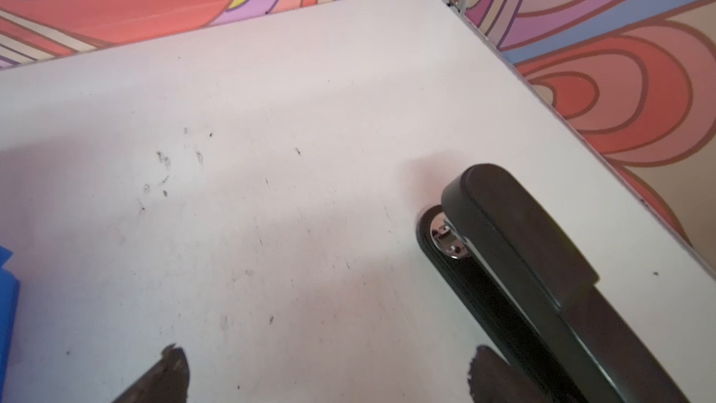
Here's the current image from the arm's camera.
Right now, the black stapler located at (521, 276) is 88 millimeters from the gripper tips.
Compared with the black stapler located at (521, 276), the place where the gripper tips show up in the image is lower.
